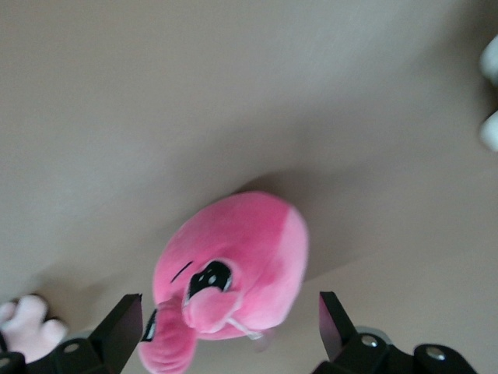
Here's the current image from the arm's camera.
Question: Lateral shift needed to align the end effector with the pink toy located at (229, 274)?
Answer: Roughly 0.5cm left.

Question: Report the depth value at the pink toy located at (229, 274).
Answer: Depth: 23.3cm.

